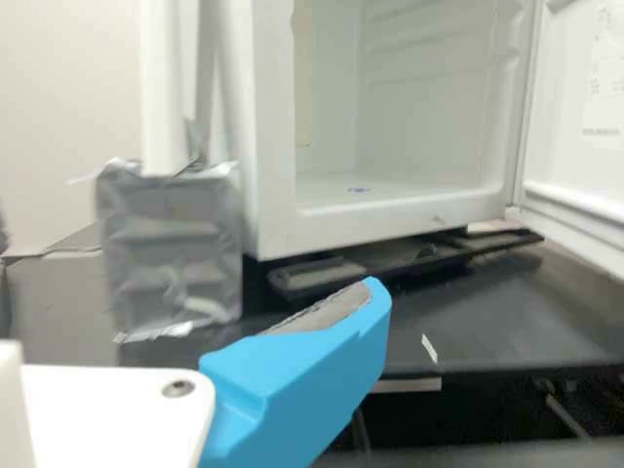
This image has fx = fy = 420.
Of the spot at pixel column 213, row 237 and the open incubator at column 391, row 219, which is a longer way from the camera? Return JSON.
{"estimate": "open incubator at column 391, row 219"}

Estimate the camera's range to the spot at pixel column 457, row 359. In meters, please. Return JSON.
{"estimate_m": 0.263}

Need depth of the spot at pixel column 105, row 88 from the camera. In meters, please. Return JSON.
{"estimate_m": 0.825}

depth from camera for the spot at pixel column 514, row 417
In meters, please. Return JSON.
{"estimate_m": 0.242}

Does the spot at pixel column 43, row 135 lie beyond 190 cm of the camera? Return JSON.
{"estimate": false}

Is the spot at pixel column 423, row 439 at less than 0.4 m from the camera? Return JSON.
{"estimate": true}

